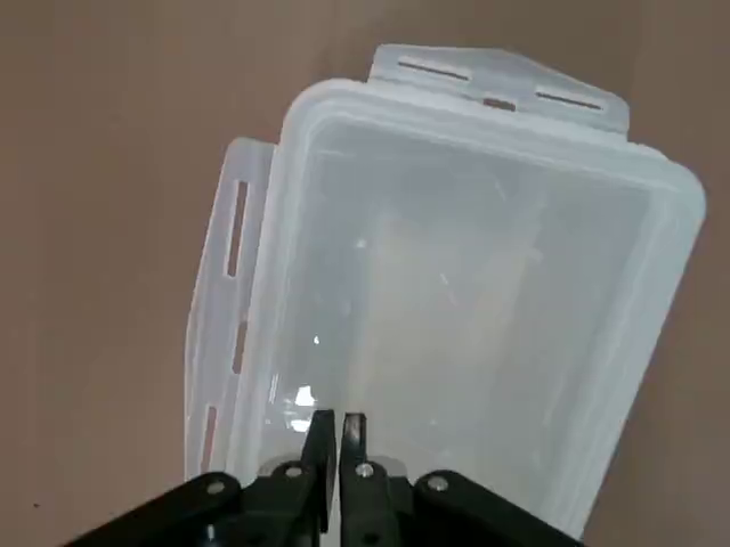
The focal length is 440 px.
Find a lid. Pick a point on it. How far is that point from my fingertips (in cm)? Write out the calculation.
Where the fingertips would meet: pixel (342, 430), depth: about 15.6 cm
Lid: pixel (470, 261), depth: about 28.1 cm
Forward = object depth - fingertip depth = 28.1 - 15.6 = 12.5 cm
Right of the fingertips: about 7.5 cm
Down from the fingertips: about -6.3 cm
Total distance = sqrt(forward^2 + right^2 + down^2) = sqrt(12.5^2 + 7.5^2 + (-6.3)^2) = 15.9 cm
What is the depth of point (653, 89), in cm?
25.4
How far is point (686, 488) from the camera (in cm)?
31.5
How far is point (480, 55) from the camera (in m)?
0.253
